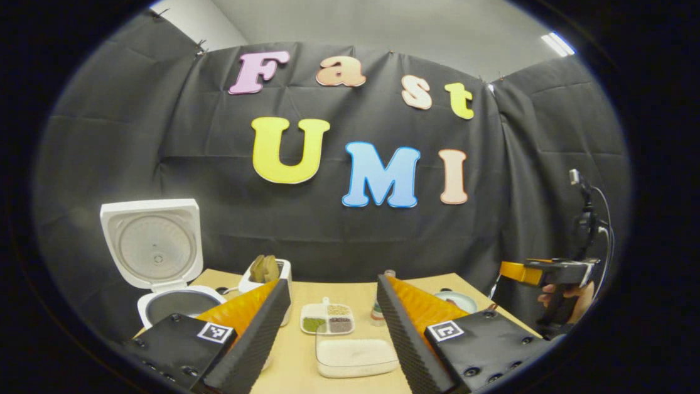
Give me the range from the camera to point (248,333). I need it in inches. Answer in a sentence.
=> Point (248,333) is at a depth of 2.6 inches.
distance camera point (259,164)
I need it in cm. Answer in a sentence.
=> Along the camera's viewing axis, point (259,164) is 81.9 centimetres out.
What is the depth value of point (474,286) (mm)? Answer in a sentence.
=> In camera coordinates, point (474,286) has a depth of 801 millimetres.
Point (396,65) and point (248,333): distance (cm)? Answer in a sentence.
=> A string stretched from point (396,65) to point (248,333) would measure 126.1 centimetres.
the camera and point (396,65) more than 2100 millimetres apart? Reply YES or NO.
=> NO
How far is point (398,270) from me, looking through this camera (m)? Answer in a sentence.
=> The distance between the lens and point (398,270) is 0.960 metres.
